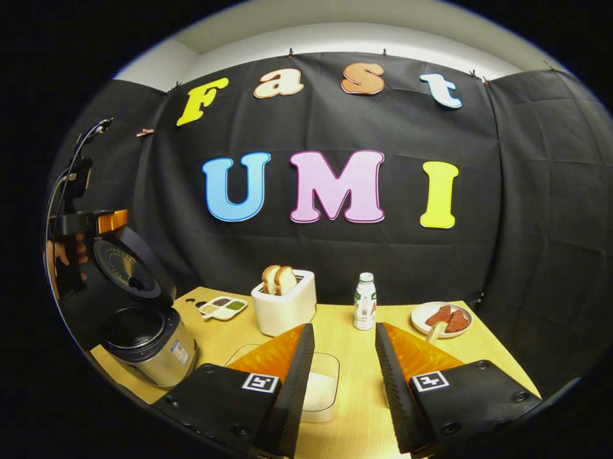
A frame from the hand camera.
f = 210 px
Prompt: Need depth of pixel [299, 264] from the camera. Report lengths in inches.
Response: 32.3 inches

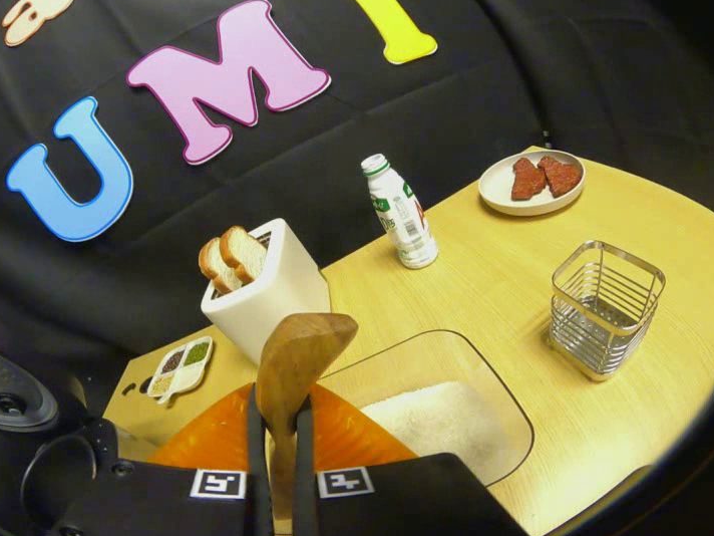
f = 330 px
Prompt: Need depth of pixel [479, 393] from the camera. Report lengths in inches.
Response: 11.2 inches

